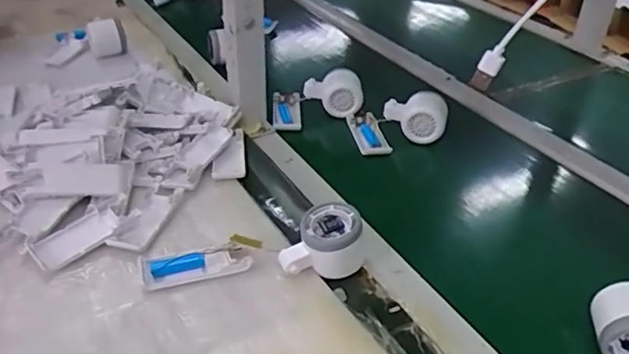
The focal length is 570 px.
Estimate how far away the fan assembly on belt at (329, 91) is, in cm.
82.0
